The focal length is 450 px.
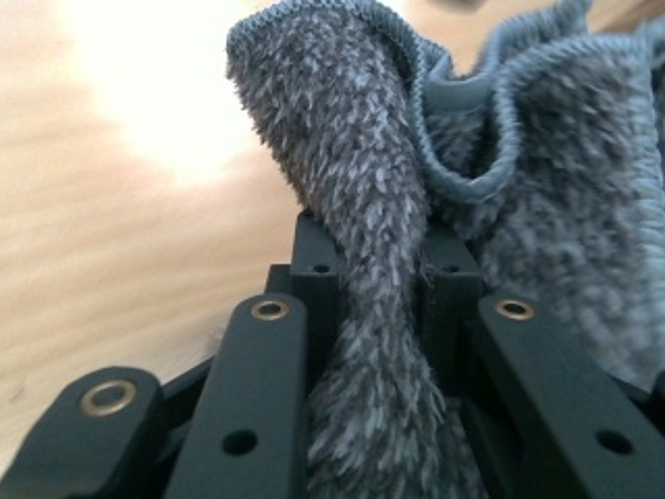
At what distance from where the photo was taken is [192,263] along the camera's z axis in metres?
0.184

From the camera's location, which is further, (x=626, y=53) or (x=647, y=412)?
(x=626, y=53)

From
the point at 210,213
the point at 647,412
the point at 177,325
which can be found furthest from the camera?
the point at 210,213

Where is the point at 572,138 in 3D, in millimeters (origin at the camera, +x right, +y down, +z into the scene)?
(55, -26, 102)

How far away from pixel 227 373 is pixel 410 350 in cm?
3.5

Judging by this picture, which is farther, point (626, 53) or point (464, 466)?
point (626, 53)

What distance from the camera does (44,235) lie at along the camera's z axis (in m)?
0.182

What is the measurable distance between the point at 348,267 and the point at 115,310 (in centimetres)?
11.4

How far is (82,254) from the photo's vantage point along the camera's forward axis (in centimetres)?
17.9

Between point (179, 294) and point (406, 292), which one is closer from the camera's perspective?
point (406, 292)

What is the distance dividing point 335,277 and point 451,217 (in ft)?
0.133

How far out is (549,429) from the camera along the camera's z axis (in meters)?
0.052

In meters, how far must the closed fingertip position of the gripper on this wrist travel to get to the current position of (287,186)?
0.118

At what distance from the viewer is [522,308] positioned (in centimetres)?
7.7

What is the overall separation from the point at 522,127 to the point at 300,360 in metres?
0.083

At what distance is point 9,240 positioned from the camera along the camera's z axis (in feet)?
0.588

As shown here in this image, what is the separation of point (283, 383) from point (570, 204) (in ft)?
0.261

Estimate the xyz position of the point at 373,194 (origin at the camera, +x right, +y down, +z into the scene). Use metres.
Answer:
(0.008, -0.011, 0.093)

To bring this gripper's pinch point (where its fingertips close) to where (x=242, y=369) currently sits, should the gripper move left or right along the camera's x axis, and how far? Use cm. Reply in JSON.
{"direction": "left", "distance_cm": 1.9}

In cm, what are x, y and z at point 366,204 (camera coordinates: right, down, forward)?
(0.7, -0.9, 9.2)

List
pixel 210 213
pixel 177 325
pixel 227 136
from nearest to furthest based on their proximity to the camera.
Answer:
pixel 177 325, pixel 210 213, pixel 227 136

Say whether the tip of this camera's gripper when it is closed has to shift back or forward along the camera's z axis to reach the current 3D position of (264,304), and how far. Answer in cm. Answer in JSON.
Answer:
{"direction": "back", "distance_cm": 2.9}

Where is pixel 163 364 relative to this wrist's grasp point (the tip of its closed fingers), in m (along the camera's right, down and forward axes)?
(-0.065, 0.044, 0.048)

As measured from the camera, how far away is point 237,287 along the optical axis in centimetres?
17.9

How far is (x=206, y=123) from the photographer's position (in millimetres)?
241

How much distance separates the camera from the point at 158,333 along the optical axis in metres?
0.163
